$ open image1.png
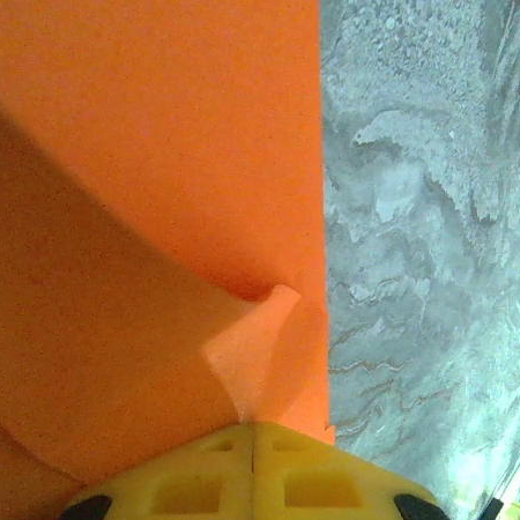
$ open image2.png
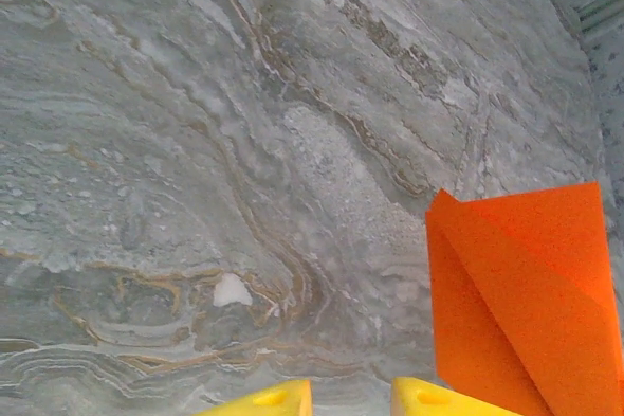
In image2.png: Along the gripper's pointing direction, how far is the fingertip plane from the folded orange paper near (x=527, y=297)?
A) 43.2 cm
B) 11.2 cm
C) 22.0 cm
B
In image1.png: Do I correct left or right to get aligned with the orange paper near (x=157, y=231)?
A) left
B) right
A
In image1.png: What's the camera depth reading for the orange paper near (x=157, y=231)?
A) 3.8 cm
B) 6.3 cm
B
